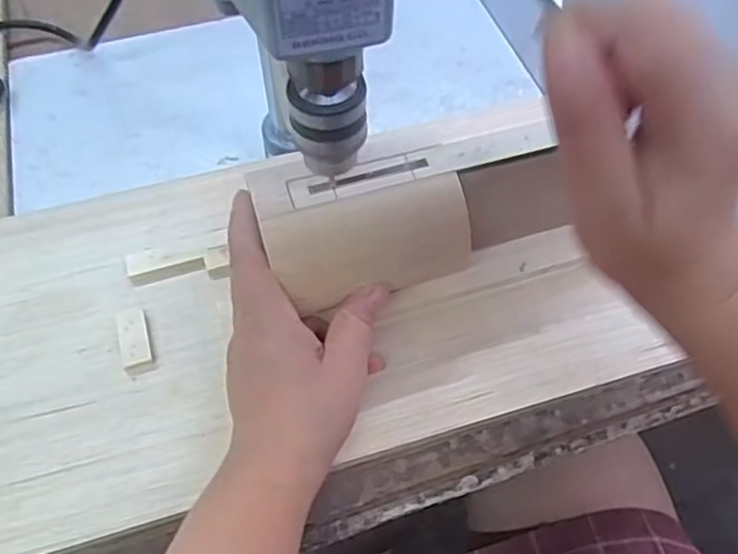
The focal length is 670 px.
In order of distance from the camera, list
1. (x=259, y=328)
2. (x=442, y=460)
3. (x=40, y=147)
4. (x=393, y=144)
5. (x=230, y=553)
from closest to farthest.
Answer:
(x=230, y=553), (x=259, y=328), (x=393, y=144), (x=442, y=460), (x=40, y=147)

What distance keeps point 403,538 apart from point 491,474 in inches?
22.82

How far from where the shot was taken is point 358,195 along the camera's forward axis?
323 millimetres

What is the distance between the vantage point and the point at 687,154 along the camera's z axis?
7.56 inches

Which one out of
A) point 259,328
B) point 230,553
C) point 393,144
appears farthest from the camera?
point 393,144

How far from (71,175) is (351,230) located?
0.264m

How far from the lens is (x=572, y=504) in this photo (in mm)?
489

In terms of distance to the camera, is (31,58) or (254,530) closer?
(254,530)

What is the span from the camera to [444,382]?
1.191 ft

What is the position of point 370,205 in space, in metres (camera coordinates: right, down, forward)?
(0.001, -0.034, 0.322)

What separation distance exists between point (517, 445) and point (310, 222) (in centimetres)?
18.8

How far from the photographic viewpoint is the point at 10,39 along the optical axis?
1.833 ft

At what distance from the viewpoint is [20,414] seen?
1.149ft

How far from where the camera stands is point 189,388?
35.9 centimetres

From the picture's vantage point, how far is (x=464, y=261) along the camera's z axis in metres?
0.340

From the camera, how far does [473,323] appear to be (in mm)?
376

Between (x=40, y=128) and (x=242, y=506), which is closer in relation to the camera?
(x=242, y=506)

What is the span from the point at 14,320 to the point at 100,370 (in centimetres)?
6.4

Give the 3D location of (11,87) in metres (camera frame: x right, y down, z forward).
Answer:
(-0.279, -0.148, 0.522)

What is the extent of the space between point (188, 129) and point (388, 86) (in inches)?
6.23

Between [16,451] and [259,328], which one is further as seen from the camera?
[16,451]

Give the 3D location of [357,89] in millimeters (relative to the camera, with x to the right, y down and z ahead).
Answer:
(-5, -76, 272)

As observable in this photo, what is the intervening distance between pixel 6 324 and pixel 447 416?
9.89 inches
